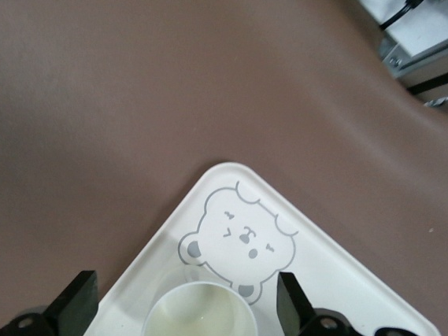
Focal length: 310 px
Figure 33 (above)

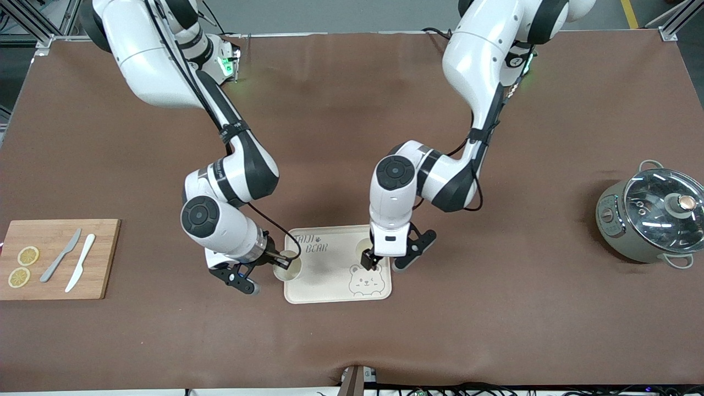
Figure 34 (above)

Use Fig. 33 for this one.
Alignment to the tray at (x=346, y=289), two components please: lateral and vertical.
Right 14.9 cm, then down 6.5 cm
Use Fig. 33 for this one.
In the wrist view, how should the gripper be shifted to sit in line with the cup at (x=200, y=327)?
Right 0.5 cm, then down 8.3 cm
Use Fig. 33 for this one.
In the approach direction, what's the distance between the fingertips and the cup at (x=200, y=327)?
~9.6 cm
